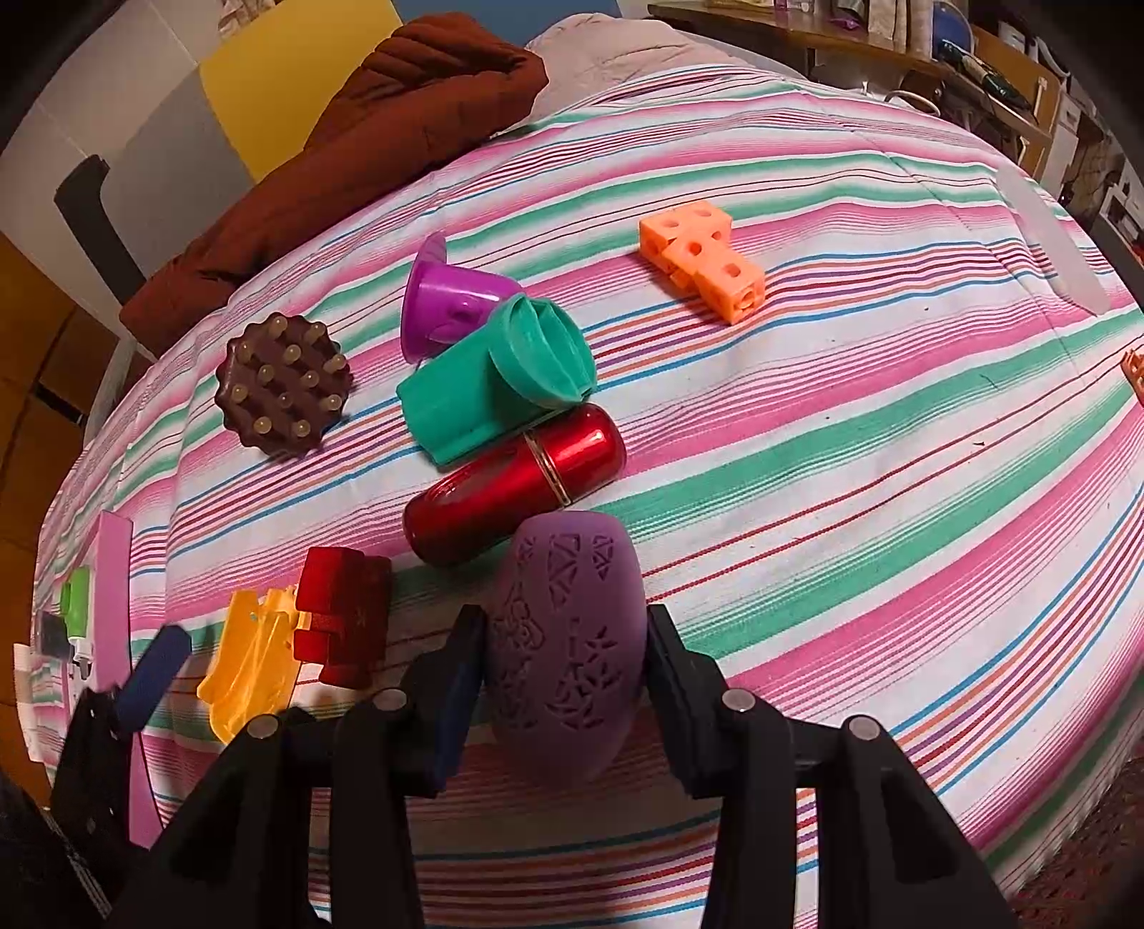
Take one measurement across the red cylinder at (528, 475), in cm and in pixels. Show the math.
Actual size: about 7.4 cm
Opposite edges: (407, 541), (616, 428)
Size in pixels = sqrt((616 - 407)^2 + (541 - 428)^2) = 238 px
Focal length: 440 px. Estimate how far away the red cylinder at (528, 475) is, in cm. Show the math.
Depth = focal length * actual size / size in pixels = 440 * 7.4 / 238 = 13.7 cm
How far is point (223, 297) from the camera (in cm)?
30.1
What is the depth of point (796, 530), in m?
0.124
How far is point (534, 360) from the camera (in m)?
0.113
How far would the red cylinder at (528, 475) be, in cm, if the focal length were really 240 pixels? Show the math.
Depth = focal length * actual size / size in pixels = 240 * 7.4 / 238 = 7.5 cm
